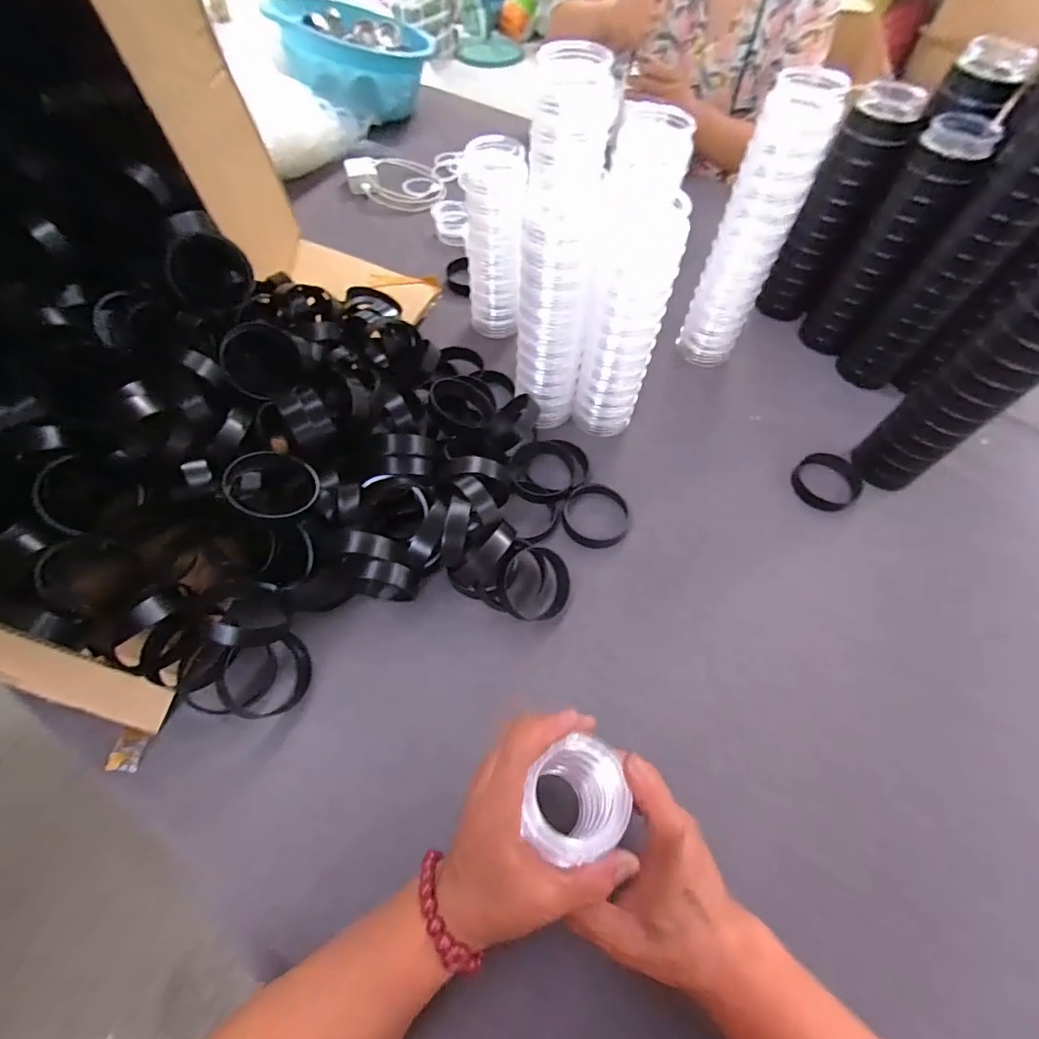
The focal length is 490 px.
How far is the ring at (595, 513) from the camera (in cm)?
50.7
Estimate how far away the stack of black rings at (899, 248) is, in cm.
57.1
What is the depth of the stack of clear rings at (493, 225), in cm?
58.8
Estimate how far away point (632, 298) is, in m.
0.455
